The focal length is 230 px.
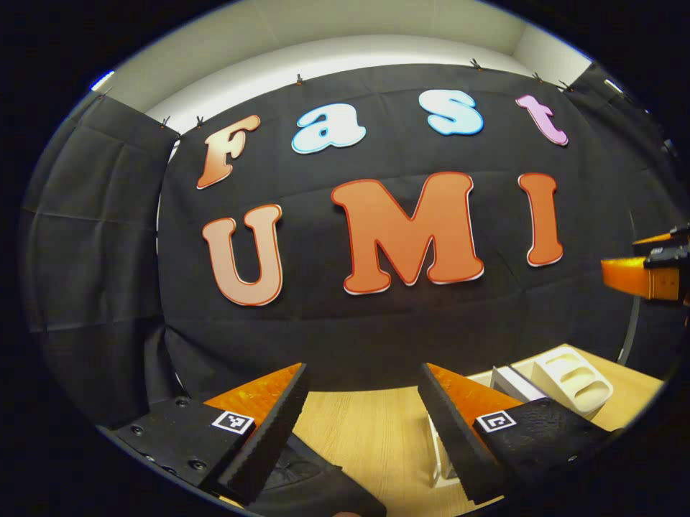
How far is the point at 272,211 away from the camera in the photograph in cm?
62.6

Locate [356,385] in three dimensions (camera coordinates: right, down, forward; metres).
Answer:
(0.031, 0.478, 0.655)

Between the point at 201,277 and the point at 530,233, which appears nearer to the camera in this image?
the point at 530,233

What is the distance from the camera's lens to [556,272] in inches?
19.34

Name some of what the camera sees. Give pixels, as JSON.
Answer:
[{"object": "black schoolbag", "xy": [302, 482]}]

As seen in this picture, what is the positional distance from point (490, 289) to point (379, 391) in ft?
1.69

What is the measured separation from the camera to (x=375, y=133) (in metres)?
0.56

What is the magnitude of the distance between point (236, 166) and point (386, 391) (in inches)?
39.13

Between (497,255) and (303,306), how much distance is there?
0.59 m

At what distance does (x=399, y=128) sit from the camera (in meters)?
0.55

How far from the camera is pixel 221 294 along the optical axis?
693 millimetres

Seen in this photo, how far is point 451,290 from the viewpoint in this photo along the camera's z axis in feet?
1.88

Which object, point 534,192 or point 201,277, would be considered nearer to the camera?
point 534,192

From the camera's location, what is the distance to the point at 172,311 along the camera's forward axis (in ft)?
2.40

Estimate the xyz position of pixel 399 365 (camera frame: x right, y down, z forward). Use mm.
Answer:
(164, 375, 624)

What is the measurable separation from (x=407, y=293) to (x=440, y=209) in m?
0.27

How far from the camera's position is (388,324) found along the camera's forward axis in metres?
0.61
